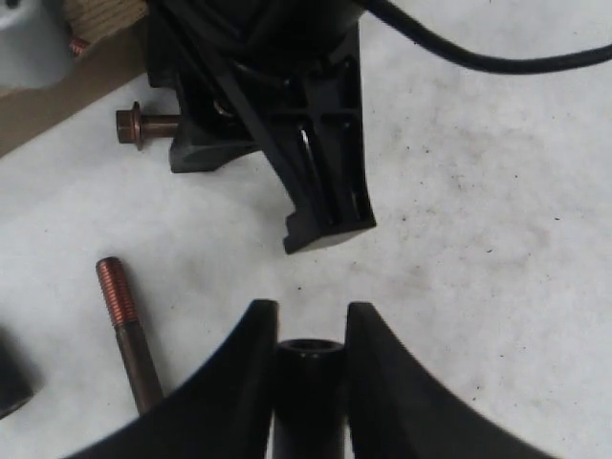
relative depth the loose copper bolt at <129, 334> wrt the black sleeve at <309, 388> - 7.2 centimetres
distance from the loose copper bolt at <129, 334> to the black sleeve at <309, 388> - 9.8 centimetres
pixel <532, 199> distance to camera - 23.8 centimetres
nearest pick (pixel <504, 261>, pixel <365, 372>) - Pixel <365, 372>
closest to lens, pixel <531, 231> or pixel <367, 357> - Pixel <367, 357>
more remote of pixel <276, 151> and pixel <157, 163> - Pixel <157, 163>
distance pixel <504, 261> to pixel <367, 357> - 16.0 centimetres
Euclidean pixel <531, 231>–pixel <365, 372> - 17.5 centimetres
